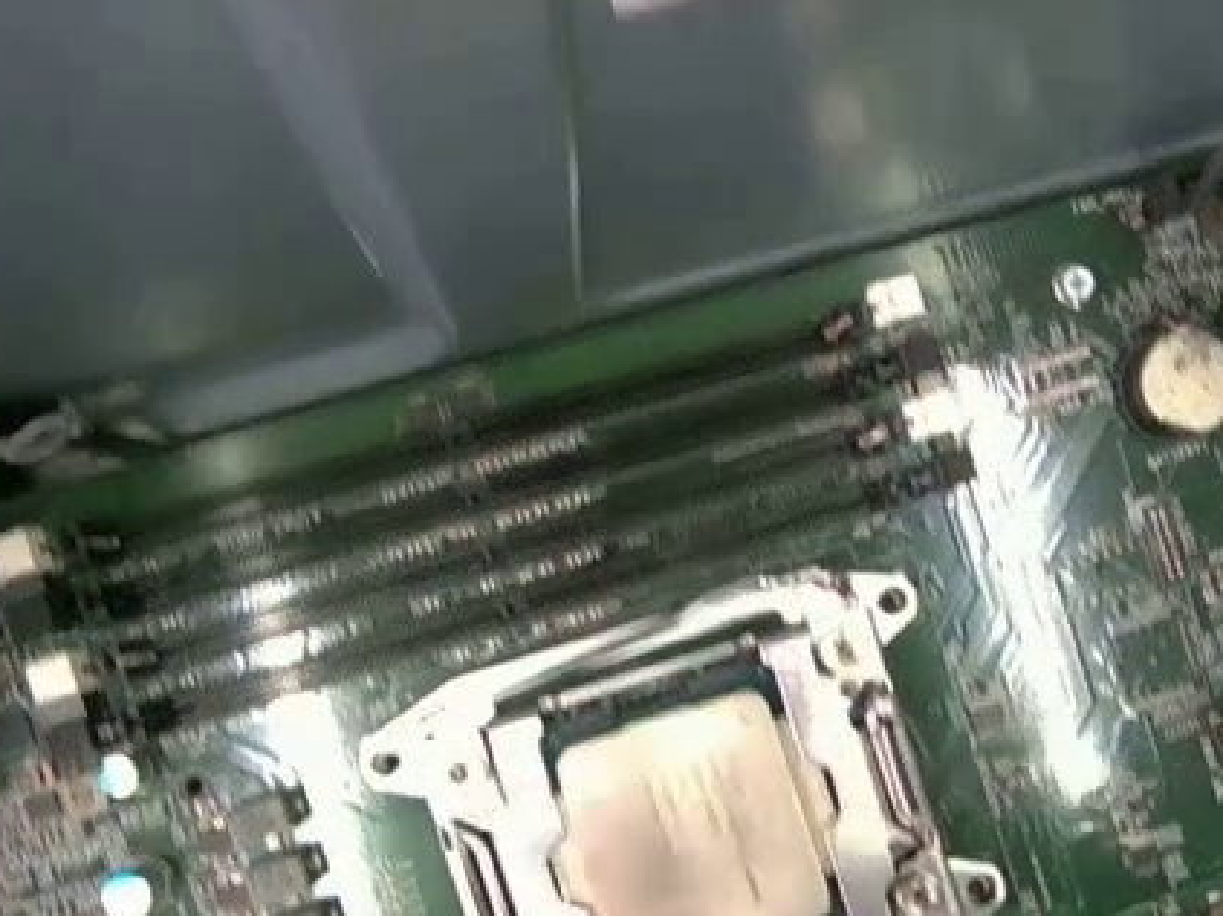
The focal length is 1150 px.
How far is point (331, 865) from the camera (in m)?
0.20
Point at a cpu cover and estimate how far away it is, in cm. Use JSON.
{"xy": [689, 660], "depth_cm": 20.2}
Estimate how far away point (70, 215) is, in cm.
11.9
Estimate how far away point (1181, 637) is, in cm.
21.8
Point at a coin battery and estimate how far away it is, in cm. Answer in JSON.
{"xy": [1181, 377], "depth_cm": 21.3}
